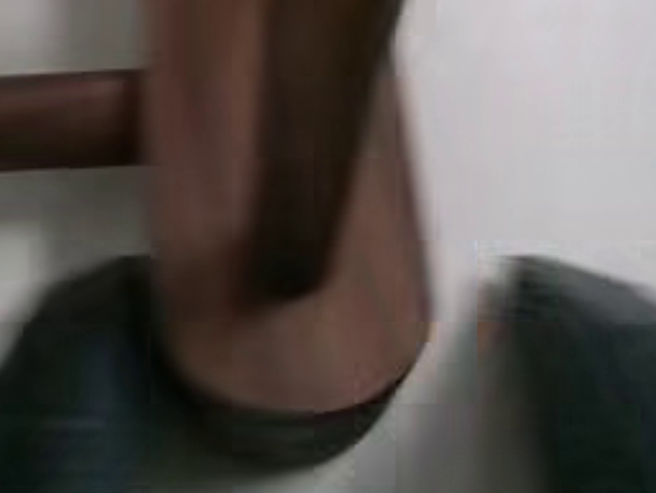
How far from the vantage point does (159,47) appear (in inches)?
3.96

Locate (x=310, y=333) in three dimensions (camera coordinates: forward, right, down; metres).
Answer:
(0.089, -0.002, 0.008)

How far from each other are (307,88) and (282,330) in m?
0.03

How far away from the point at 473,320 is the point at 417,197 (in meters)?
0.01

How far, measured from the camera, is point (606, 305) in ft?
0.32

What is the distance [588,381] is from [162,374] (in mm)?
38

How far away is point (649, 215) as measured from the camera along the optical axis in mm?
104

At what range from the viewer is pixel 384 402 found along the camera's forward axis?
93 millimetres

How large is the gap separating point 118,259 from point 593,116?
0.173 ft

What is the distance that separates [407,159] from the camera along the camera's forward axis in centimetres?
9.7

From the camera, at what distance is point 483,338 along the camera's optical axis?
0.319 ft

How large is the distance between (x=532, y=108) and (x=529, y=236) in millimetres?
16

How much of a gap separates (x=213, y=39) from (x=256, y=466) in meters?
0.04

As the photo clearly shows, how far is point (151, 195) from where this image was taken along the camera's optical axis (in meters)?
0.09

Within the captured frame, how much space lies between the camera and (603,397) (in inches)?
3.44

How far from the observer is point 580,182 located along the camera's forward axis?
10.6cm

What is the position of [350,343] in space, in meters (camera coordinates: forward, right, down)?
(0.090, 0.002, 0.009)

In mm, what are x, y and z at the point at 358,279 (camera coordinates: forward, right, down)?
(92, 2, 3)
